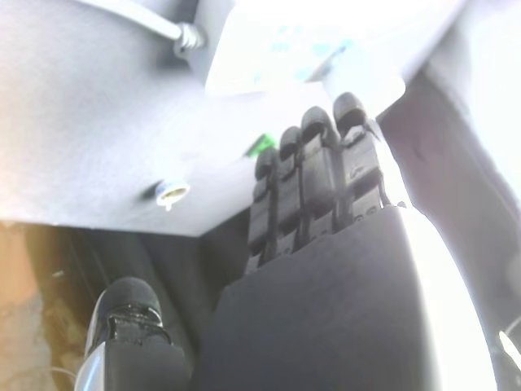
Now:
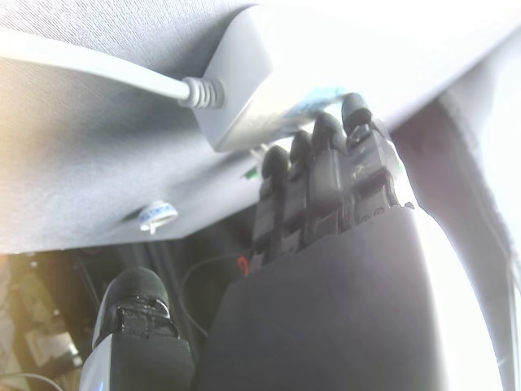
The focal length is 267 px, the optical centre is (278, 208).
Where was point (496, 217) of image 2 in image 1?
[499, 179]
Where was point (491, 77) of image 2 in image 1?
[466, 40]
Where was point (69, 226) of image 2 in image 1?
[98, 196]
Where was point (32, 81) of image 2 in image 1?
[73, 31]
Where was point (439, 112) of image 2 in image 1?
[428, 86]
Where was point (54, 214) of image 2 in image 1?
[85, 178]
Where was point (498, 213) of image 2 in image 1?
[500, 174]
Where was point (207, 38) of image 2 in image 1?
out of view
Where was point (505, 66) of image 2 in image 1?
[476, 27]
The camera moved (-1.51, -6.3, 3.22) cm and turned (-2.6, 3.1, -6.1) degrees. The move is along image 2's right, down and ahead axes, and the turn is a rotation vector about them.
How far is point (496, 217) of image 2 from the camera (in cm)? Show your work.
Same point in image 1: (499, 179)
Lens distortion: small
With the camera's turn undone = (499, 179) rotated by (2.6, -3.1, 6.1) degrees = (479, 190)
Parallax in y = 190 − 217 = -27 px
Pixels from centre = 190 − 208 = -18 px
Depth = (focal length × move down − pixels from centre × move ahead) / parallax = (267 × (-6.3) − (-18) × 3.22) / (-27) = (-1682.1 − (-57.96)) / (-27) = -1624.14 / (-27) = 60.2 cm
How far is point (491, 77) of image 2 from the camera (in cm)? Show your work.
Same point in image 1: (466, 40)
Lens distortion: small
With the camera's turn undone = (466, 40) rotated by (2.6, -3.1, 6.1) degrees = (467, 50)
Parallax in y = 50 − 77 = -27 px
Pixels from centre = 50 − 208 = -158 px
Depth = (focal length × move down − pixels from centre × move ahead) / parallax = (267 × (-6.3) − (-158) × 3.22) / (-27) = (-1682.1 − (-508.76)) / (-27) = -1173.34 / (-27) = 43.5 cm
